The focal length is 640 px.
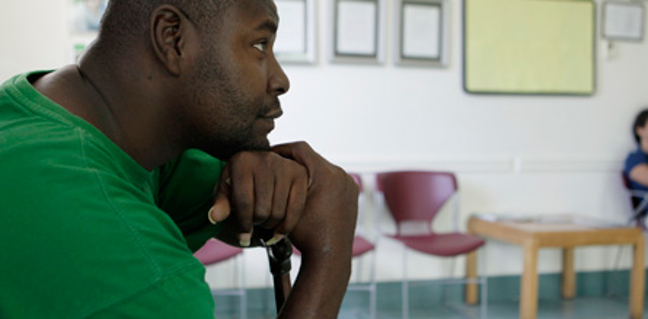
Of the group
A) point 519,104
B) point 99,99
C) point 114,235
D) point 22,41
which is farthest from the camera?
point 519,104

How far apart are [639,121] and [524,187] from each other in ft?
3.13

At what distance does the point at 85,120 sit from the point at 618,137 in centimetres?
463

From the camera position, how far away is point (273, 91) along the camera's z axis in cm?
83

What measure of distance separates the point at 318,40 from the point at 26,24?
68.1 inches

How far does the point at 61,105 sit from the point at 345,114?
3458 millimetres

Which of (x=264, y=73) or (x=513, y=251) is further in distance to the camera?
(x=513, y=251)

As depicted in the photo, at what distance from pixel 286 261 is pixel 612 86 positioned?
432 centimetres

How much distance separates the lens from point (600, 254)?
4.69 m

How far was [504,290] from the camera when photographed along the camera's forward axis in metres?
4.47

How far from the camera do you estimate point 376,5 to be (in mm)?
4161

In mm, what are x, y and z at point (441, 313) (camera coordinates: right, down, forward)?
(751, 983, 4097)

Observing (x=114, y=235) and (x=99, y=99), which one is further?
(x=99, y=99)

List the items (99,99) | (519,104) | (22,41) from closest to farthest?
(99,99)
(22,41)
(519,104)

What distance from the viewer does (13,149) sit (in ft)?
1.97

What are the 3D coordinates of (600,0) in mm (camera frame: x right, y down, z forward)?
(1997, -1146, 4607)

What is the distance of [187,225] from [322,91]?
3.09 m

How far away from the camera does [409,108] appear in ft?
14.0

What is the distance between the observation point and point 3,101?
706 mm

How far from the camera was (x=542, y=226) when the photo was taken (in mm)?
3958

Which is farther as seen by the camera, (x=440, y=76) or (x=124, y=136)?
(x=440, y=76)

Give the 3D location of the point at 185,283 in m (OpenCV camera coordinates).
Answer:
(-0.13, 0.11, 0.58)

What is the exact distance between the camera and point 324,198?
0.87 m
